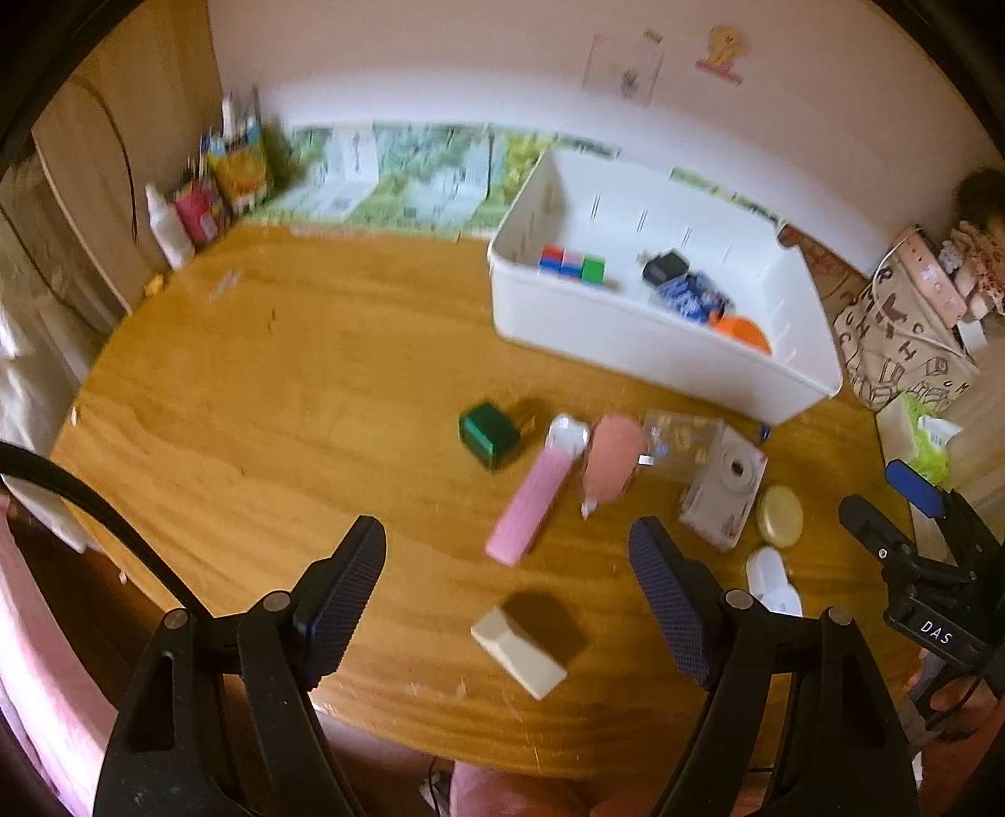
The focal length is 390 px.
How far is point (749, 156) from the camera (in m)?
0.282
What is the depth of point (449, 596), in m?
0.227
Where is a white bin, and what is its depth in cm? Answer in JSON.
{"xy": [660, 365], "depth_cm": 28.8}
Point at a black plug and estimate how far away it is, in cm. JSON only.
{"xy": [663, 269], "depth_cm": 35.2}
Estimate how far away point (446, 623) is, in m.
0.219
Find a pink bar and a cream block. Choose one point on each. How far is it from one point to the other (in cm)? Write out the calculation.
Pink bar: at (531, 497), depth ≈ 24.0 cm
Cream block: at (519, 654), depth ≈ 17.7 cm
Difference in the image plane ≈ 7.5 cm
Depth difference = 24.0 − 17.7 = 6.3 cm
Total distance = √(difference in the image plane² + depth difference²) = √(7.5² + 6.3²) = 9.8 cm
